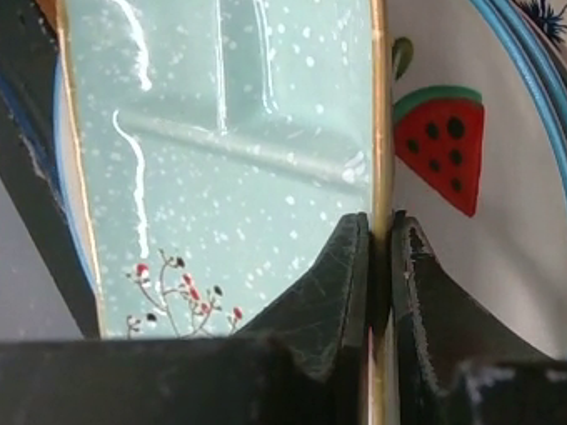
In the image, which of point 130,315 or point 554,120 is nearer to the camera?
point 554,120

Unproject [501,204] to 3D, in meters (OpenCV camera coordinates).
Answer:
(0.056, -0.002, 0.163)

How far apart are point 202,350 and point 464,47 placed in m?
0.136

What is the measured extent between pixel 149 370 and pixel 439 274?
0.245 feet

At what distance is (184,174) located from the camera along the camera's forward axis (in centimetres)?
21.2

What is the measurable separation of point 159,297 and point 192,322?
0.015 meters

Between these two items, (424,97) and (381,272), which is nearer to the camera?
(381,272)

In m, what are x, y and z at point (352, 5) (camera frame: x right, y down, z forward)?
(0.015, -0.045, 0.139)

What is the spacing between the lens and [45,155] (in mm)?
394

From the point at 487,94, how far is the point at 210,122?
0.081 metres

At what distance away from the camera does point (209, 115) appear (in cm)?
19.5

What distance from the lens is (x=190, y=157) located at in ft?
0.675

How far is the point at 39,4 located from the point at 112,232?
0.196 metres

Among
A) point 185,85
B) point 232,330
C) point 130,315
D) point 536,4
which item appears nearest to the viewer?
point 536,4

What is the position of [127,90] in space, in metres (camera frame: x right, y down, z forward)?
(-0.049, -0.039, 0.214)

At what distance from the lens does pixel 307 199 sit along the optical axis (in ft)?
0.569

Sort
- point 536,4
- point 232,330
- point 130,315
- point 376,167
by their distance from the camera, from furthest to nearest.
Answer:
point 130,315 > point 232,330 > point 536,4 > point 376,167

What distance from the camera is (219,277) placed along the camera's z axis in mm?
218

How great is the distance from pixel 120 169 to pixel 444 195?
0.110m

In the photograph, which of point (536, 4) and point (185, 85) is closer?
point (536, 4)

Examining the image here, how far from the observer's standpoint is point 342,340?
7.9cm

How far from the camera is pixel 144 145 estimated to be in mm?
219

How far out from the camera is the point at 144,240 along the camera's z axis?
23.5cm
